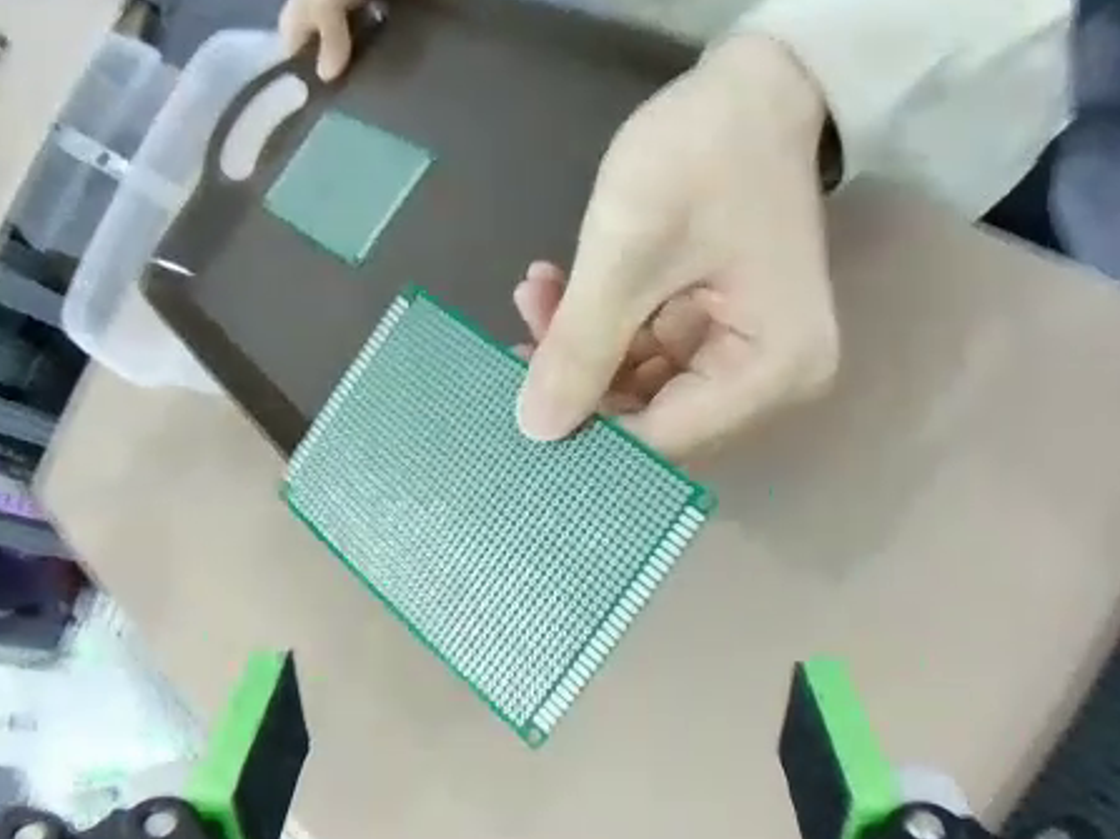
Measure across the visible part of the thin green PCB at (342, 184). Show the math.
Physical span ≈ 8.0 cm
Edge pixels: (306, 237), (381, 130)
Apparent span = sqrt((381 - 306)^2 + (237 - 130)^2) = 131 px
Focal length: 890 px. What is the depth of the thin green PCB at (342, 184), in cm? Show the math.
Distance = focal length * physical span / apparent span = 890 * 8.0 / 131 = 54.4 cm
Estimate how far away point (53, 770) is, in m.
0.834
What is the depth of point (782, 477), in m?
0.512
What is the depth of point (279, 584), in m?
0.683
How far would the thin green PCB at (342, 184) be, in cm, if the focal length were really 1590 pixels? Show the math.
Distance = focal length * physical span / apparent span = 1590 * 8.0 / 131 = 97.1 cm
